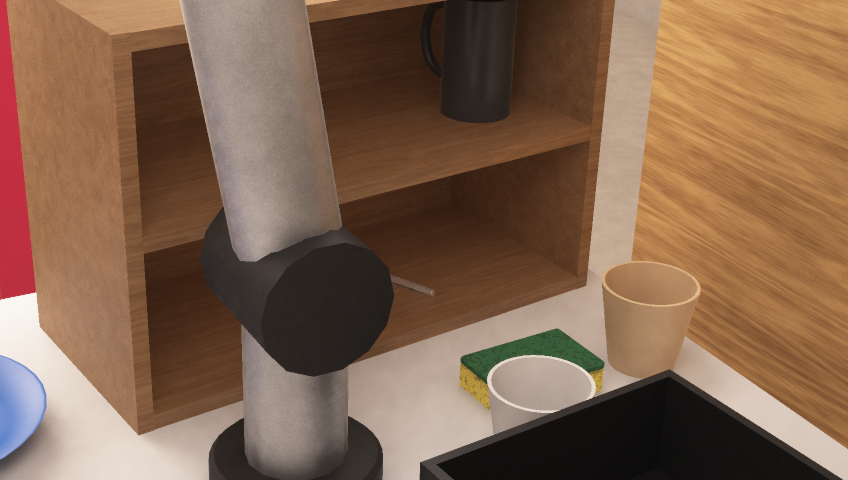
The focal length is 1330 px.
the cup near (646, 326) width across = 7.2 cm.
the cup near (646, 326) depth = 110.6 cm.
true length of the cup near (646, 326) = 10.3 cm.
